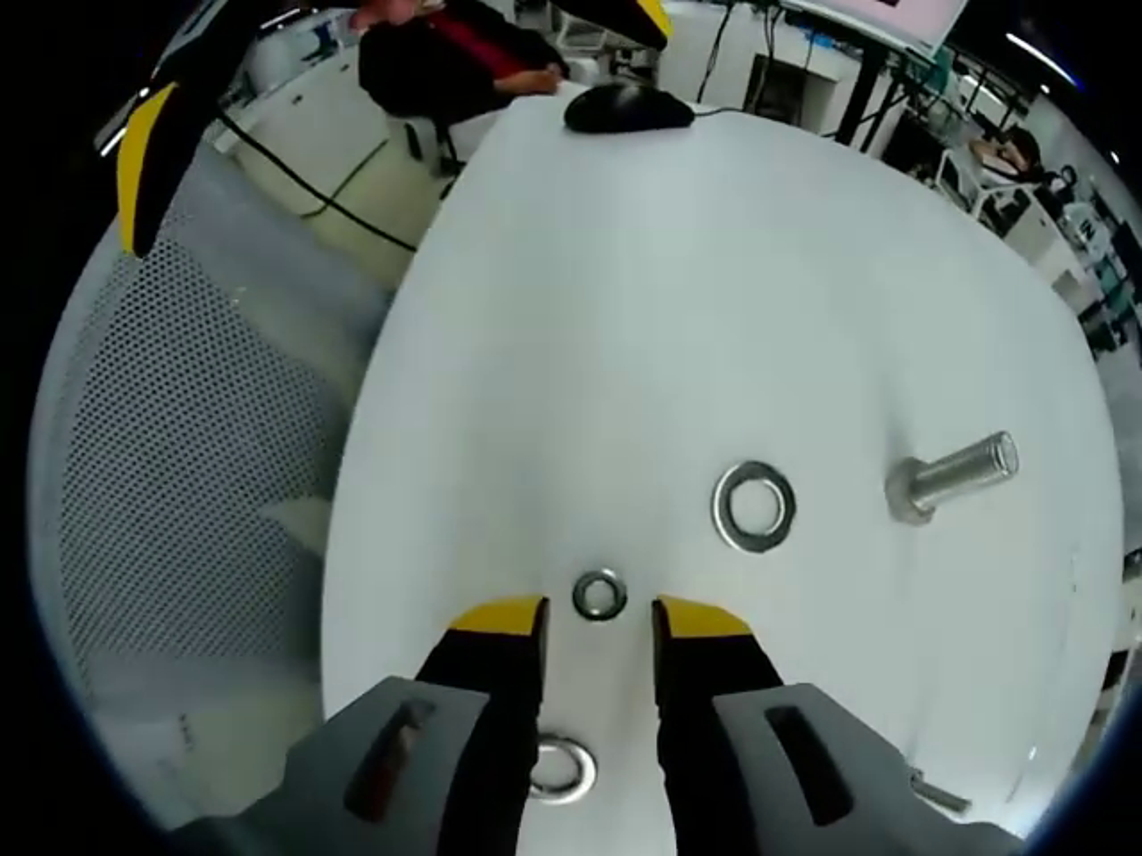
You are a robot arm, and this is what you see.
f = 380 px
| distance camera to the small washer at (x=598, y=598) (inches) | 5 |
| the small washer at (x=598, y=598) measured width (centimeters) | 2 |
